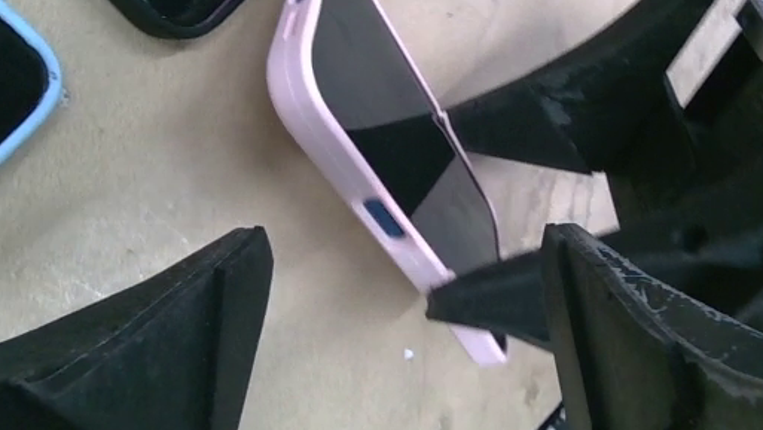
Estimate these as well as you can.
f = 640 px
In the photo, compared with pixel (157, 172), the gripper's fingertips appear lower.
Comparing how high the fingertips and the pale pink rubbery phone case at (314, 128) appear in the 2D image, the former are lower.
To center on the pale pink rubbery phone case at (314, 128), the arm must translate left.
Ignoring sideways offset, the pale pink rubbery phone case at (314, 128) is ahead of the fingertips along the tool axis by 0.8 in.
